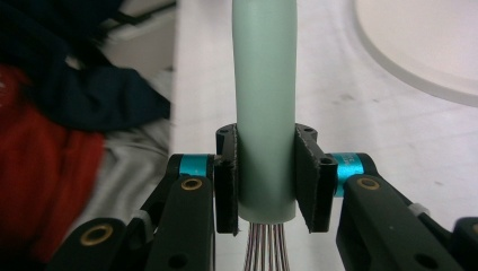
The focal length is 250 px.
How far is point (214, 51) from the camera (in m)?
0.27
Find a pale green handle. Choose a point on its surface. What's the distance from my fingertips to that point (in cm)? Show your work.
Where the fingertips would meet: pixel (258, 149), depth: about 11.2 cm
Pale green handle: pixel (264, 18), depth: about 7.7 cm
Ahead = object depth - fingertip depth = 7.7 - 11.2 = -3.5 cm
Right of the fingertips: about -0.1 cm
Down from the fingertips: about -4.3 cm
Total distance = sqrt(ahead^2 + right^2 + down^2) = sqrt((-3.5)^2 + (-0.1)^2 + (-4.3)^2) = 5.5 cm
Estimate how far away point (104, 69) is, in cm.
42.9
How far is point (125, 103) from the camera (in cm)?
38.7
